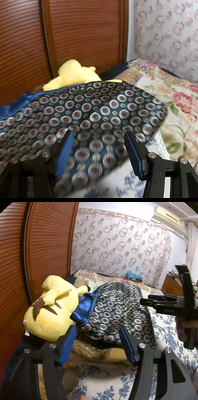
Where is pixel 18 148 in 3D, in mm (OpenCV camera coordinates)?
(-115, 70, 121)

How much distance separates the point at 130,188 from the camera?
128 millimetres

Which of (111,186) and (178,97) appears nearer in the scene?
(111,186)

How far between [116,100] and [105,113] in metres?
0.03

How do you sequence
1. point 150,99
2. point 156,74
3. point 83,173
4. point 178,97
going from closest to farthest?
point 83,173, point 150,99, point 178,97, point 156,74

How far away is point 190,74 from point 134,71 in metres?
1.12

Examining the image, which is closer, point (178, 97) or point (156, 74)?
point (178, 97)

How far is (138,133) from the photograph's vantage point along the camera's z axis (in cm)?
14.8

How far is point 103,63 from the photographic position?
3.165 feet

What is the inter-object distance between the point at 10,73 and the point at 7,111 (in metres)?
0.51

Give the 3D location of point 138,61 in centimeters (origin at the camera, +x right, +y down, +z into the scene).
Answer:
(42.4, -41.0, 113.6)

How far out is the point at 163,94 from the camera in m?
0.77

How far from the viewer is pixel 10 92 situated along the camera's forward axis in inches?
21.21

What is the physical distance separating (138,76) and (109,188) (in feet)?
2.98

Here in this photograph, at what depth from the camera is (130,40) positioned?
178.1 centimetres

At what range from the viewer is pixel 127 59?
6.684 ft

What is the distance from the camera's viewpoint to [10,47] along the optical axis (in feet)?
1.43

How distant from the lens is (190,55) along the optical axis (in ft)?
3.80

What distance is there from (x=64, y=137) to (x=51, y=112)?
0.297ft

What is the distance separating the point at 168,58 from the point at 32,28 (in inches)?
70.90

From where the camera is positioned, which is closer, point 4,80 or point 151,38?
point 4,80

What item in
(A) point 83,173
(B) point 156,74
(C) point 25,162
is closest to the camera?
(C) point 25,162

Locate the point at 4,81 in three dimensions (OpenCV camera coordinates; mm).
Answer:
(-549, -111, 487)
